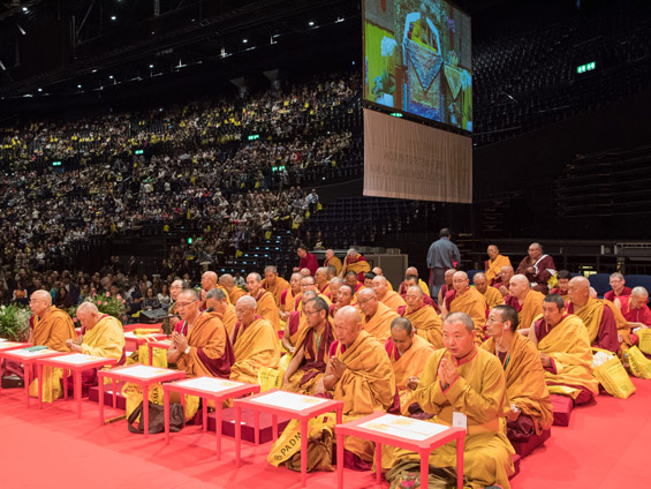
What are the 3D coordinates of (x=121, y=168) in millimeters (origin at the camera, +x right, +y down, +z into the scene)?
(-9696, -3588, 27563)

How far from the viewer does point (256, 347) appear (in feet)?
21.1

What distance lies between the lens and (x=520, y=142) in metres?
16.8

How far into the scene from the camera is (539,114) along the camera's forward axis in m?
17.2

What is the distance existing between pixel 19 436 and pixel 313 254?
9.32 meters

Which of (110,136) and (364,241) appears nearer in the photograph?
(364,241)

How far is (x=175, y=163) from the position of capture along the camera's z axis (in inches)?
1052

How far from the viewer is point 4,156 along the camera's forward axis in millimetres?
31407

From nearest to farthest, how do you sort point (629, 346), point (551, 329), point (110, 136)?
point (551, 329)
point (629, 346)
point (110, 136)

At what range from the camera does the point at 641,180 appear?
47.0 ft

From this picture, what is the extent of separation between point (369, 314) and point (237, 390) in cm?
250

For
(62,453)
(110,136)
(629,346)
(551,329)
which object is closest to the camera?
(62,453)

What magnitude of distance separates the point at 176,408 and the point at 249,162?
61.4 ft

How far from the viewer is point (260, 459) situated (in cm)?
495

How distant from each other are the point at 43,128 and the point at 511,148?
26530 mm

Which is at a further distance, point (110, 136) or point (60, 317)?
point (110, 136)

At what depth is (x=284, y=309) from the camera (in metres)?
11.0

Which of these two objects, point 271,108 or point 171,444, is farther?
point 271,108

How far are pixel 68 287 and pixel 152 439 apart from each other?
9.45m

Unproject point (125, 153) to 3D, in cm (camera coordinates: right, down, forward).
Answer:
(-980, -442, 2836)

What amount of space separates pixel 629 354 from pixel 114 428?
258 inches

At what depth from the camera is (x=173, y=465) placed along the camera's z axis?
4.80 metres

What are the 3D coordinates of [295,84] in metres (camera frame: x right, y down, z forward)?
(-1.35, -7.16, 26.43)
